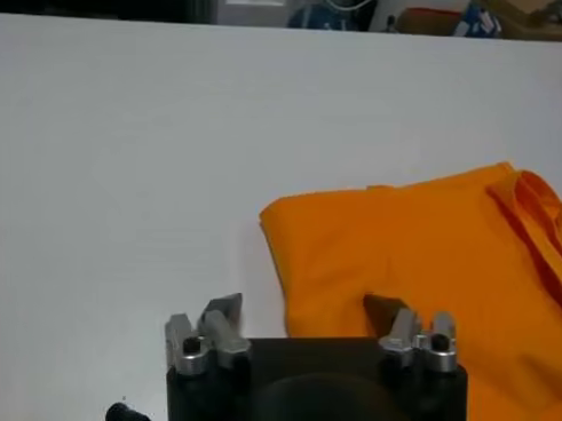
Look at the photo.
Prompt: how far is the surface at (524, 39) from the surface at (488, 79) in real life
Response: About 1791 millimeters.

Prompt: Which one is more distant from the lens: the surface at (226, 292) or the surface at (488, 79)?
Response: The surface at (488, 79) sits farther back.

Prompt: Which object lies further away from the lens, the surface at (524, 39) or the surface at (135, 57)?
Response: The surface at (524, 39) is farther.

